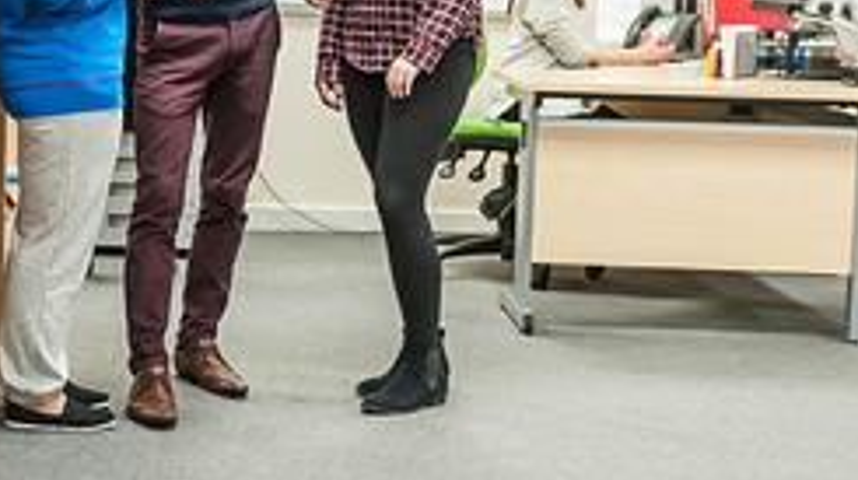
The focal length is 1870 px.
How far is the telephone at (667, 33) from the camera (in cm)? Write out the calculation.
Edge pixels: (631, 24), (697, 36)
True size parallel to the image plane ≈ 18.7 cm
Apparent size = √((697 − 631)² + (36 − 24)²) = 67 px
Depth = focal length × true size ÷ apparent size = 1870 × 18.7 ÷ 67 = 521.9 cm
